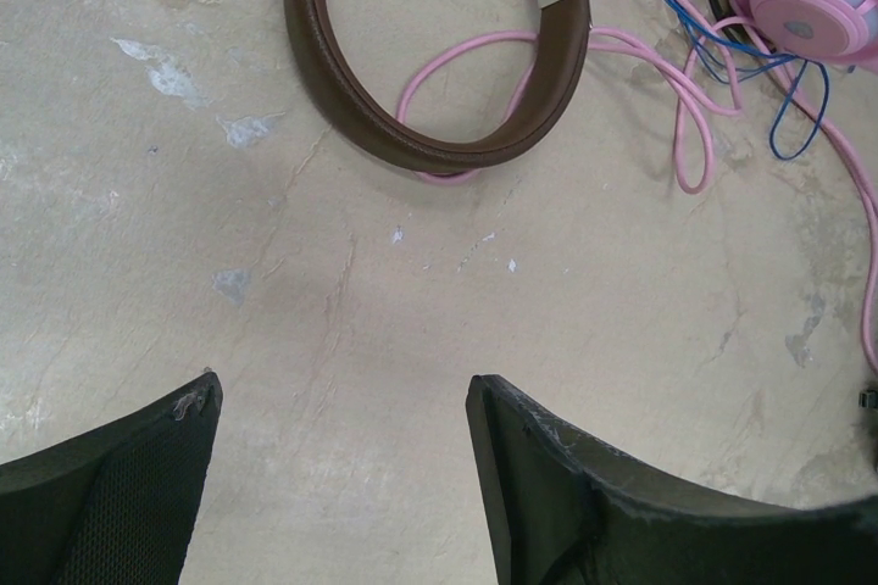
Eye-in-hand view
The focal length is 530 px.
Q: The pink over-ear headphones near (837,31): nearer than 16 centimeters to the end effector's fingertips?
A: No
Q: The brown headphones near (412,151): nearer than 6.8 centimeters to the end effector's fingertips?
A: No
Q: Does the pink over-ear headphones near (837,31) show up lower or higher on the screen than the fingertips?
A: Higher
